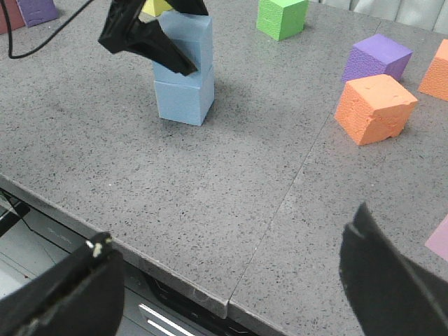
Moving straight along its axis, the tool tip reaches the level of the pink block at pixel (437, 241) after 0.19 m.
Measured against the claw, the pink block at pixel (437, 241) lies right.
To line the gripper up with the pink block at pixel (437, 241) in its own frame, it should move 0.20 m right and 0.12 m down.
